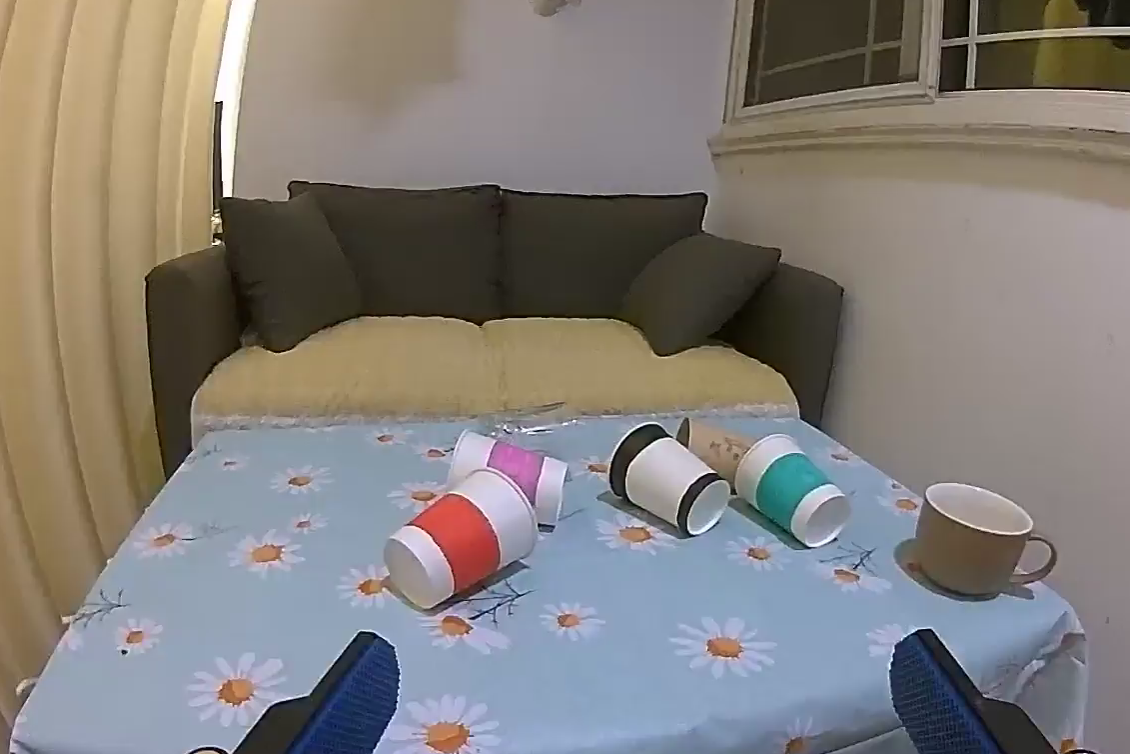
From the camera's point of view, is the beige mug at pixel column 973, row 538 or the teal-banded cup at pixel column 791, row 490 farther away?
teal-banded cup
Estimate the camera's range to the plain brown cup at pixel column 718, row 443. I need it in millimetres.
592
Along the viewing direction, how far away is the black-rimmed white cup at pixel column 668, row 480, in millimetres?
522
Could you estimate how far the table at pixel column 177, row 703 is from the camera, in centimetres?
26.0
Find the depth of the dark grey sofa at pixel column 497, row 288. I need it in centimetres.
148.3
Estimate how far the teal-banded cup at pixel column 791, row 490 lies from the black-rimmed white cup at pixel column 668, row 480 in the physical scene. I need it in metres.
0.107
